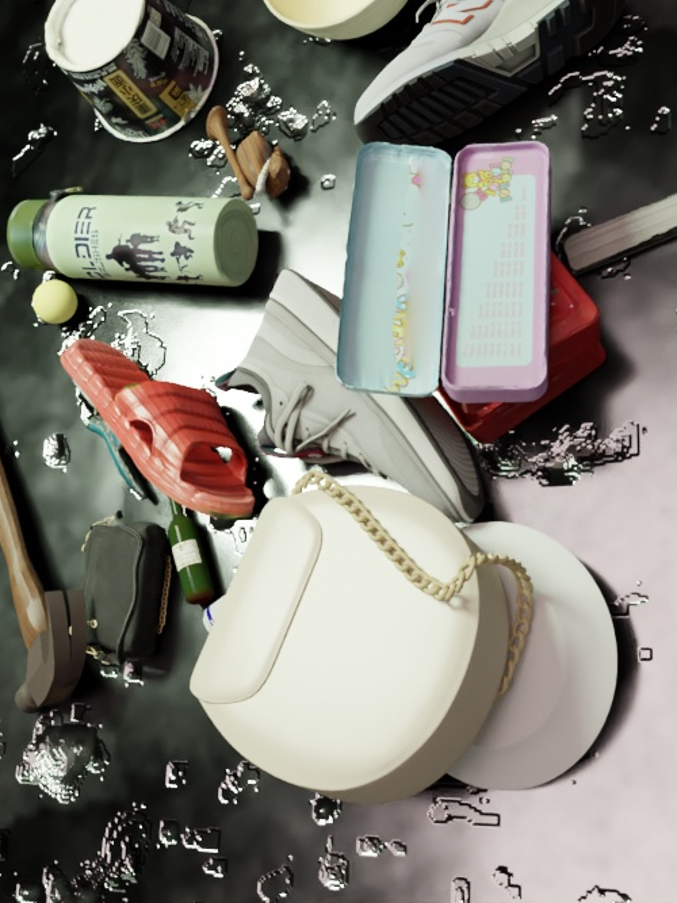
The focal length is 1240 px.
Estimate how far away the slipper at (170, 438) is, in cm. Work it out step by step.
Opposite edges: (104, 343), (234, 518)
Physical size across the view ≈ 18.0 cm
Apparent size = sqrt((234 - 104)^2 + (518 - 343)^2) = 218 px
Depth = focal length * physical size / apparent size = 1240 * 18.0 / 218 = 102.4 cm
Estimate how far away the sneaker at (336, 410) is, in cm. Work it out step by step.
Opposite edges: (268, 298), (477, 519)
Physical size across the view ≈ 23.8 cm
Apparent size = sqrt((477 - 268)^2 + (519 - 298)^2) = 304 px
Depth = focal length * physical size / apparent size = 1240 * 23.8 / 304 = 97.1 cm
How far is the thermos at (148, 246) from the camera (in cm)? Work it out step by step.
Opposite edges: (6, 235), (258, 243)
Physical size across the view ≈ 22.5 cm
Apparent size = sqrt((258 - 6)^2 + (243 - 235)^2) = 252 px
Depth = focal length * physical size / apparent size = 1240 * 22.5 / 252 = 110.7 cm
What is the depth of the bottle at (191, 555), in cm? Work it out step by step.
Opposite edges: (174, 502), (204, 607)
Physical size across the view ≈ 9.1 cm
Apparent size = sqrt((204 - 174)^2 + (607 - 502)^2) = 109 px
Depth = focal length * physical size / apparent size = 1240 * 9.1 / 109 = 103.5 cm
